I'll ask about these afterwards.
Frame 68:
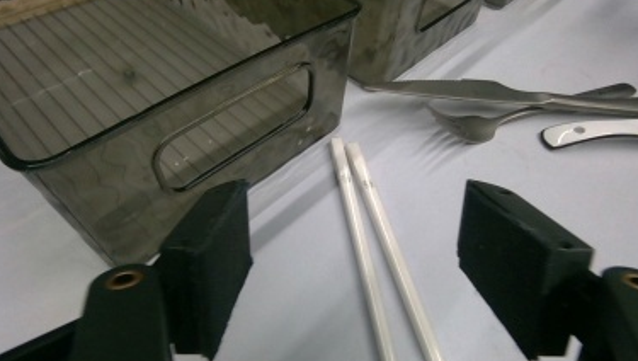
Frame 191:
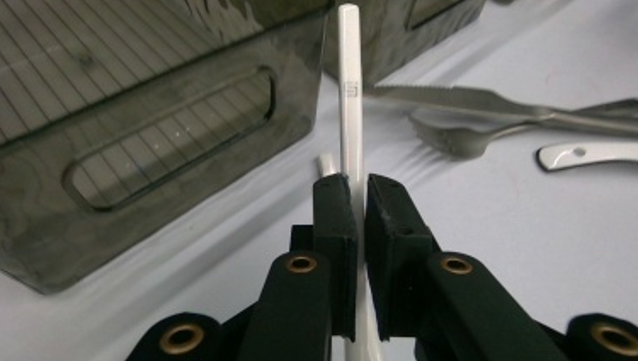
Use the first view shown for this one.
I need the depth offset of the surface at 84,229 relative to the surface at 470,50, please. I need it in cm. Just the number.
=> -15.8
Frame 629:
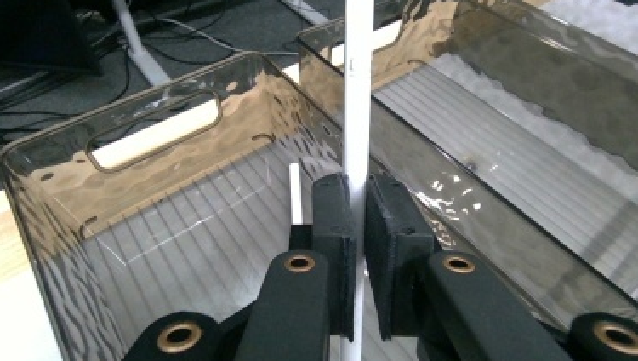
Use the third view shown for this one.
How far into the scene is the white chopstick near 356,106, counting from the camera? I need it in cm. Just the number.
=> 10.3
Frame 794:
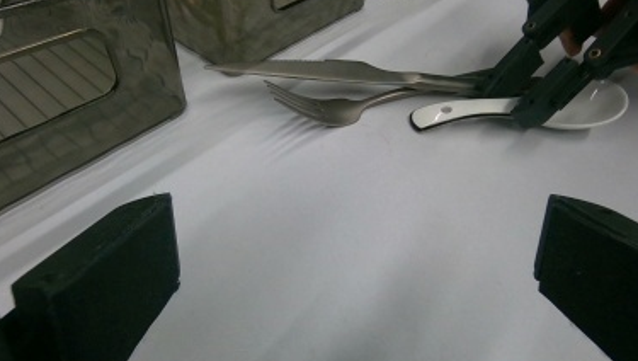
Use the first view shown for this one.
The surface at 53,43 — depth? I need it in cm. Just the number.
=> 26.9
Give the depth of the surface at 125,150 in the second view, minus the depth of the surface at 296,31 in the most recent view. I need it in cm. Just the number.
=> -6.5
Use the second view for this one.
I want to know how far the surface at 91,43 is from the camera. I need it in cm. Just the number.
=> 23.7
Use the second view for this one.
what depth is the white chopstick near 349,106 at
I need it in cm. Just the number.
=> 11.0
